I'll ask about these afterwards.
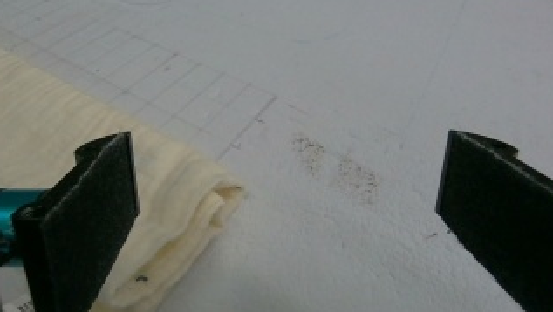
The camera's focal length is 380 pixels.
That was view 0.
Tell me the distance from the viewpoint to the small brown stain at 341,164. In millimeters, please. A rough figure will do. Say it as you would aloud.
One hundred ninety-seven millimetres.
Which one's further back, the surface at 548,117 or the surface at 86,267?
The surface at 548,117.
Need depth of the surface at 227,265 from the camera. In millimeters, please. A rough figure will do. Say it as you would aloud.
One hundred fifty-five millimetres.
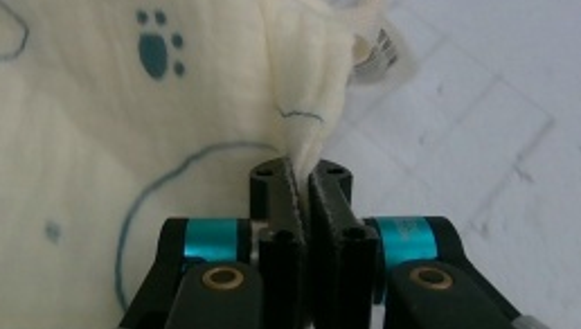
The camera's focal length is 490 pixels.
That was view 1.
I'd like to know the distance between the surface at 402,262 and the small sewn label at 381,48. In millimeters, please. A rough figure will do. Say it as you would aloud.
Eighty-nine millimetres.
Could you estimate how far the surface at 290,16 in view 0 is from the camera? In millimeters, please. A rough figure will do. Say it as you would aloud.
Two hundred ninety-three millimetres.
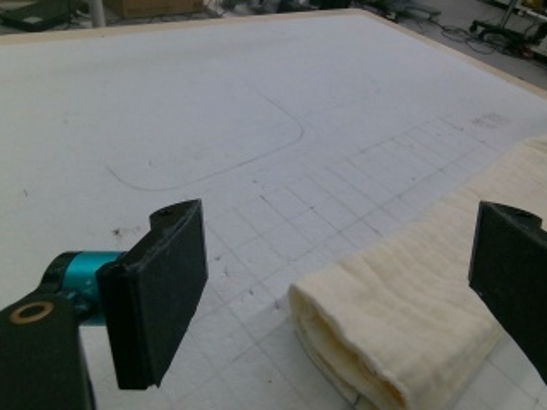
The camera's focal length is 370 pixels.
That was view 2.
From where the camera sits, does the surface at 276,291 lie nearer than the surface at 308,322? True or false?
False.
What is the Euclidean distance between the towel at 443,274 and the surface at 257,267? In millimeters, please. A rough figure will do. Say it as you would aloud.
Ninety-two millimetres.
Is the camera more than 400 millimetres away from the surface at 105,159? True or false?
False.
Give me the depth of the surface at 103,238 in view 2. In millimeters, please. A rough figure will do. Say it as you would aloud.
One hundred ninety-one millimetres.
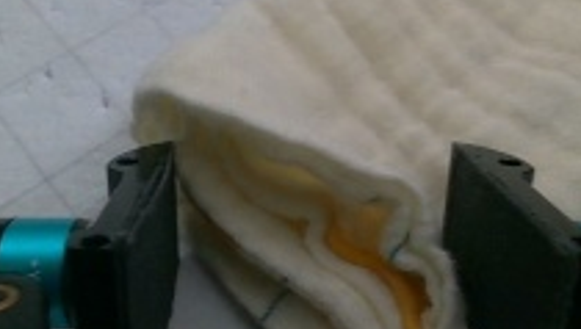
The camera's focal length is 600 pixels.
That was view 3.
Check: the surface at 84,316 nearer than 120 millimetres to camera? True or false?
True.
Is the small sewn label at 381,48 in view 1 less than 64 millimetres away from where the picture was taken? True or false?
False.
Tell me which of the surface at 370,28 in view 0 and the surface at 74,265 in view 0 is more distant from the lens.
The surface at 370,28 in view 0.
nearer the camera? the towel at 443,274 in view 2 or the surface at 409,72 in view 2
The towel at 443,274 in view 2.
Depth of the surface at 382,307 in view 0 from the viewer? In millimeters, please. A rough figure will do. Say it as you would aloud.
One hundred fifty-one millimetres.
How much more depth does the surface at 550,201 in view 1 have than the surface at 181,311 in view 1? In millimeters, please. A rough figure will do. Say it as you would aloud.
Seventy-six millimetres.
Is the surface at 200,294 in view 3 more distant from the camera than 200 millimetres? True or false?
False.
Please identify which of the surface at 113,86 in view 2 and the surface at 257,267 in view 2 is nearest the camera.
The surface at 257,267 in view 2.
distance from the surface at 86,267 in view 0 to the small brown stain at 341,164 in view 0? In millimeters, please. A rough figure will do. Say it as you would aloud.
One hundred forty-four millimetres.
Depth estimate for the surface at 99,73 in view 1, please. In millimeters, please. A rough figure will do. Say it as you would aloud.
One hundred one millimetres.
